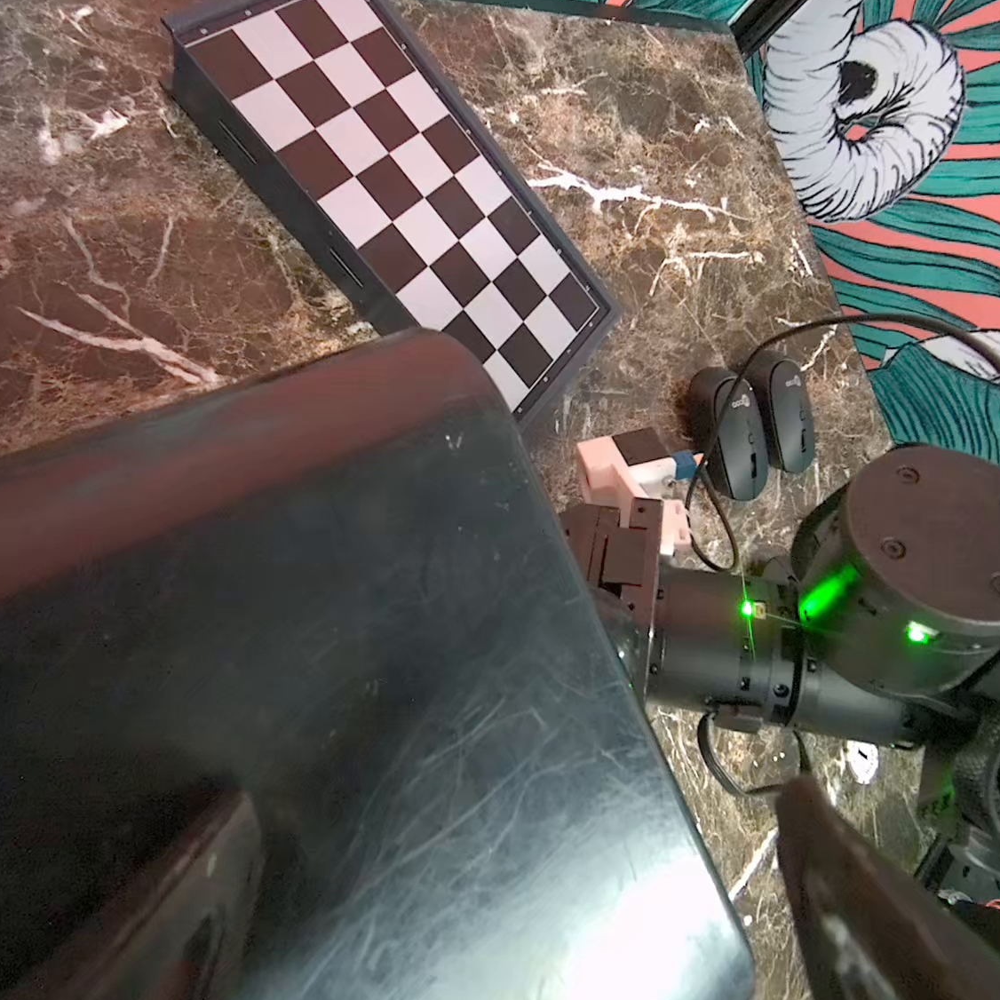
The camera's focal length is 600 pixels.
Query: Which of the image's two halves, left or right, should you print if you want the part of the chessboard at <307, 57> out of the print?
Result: right
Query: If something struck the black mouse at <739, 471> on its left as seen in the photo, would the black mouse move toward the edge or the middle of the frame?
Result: the edge
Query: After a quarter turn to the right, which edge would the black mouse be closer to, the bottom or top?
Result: bottom
